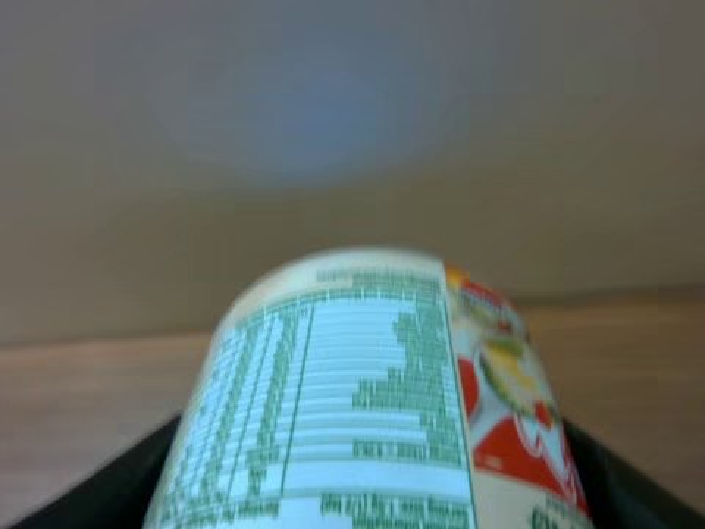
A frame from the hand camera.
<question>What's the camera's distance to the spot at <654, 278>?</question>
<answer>~10.2 inches.</answer>
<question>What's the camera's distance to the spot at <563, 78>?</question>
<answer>~6.8 inches.</answer>
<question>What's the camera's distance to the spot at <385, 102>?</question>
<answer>~7.5 inches.</answer>
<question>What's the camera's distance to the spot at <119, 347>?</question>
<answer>~14.0 inches.</answer>
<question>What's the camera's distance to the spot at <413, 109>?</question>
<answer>~7.6 inches.</answer>
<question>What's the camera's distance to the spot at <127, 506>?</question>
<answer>~2.7 inches.</answer>
